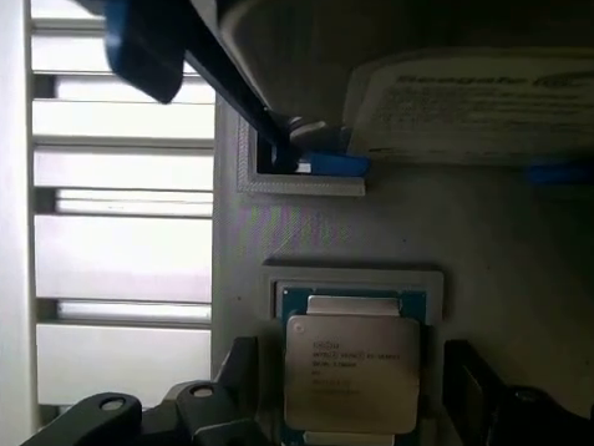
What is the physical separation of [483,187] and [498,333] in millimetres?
49

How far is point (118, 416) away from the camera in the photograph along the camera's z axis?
92 mm

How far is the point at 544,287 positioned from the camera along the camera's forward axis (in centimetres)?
15.9

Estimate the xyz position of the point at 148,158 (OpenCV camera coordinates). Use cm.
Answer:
(-5.2, -2.2, 17.2)

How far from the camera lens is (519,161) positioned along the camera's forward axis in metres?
0.14

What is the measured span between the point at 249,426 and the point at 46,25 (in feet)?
0.51

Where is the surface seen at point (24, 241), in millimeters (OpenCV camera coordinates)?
(-98, 6, 177)

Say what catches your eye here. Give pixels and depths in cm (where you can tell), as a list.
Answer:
- small flat square cpu [353,370]: 15.3 cm
- grey plastic holder tray [433,282]: 15.1 cm
- pale slatted metal table [125,244]: 17.5 cm
- tall grey metal hard drive [511,95]

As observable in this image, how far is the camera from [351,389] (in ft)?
0.50

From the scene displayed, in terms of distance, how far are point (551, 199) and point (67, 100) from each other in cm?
16.8

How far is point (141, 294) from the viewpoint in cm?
17.6

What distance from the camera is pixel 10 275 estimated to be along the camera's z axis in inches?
7.06

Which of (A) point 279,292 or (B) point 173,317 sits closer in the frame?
(A) point 279,292

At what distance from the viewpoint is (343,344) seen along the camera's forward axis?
153mm

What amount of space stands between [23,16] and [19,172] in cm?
5.4

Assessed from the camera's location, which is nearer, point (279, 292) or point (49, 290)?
point (279, 292)

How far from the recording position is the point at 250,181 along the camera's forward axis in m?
0.12
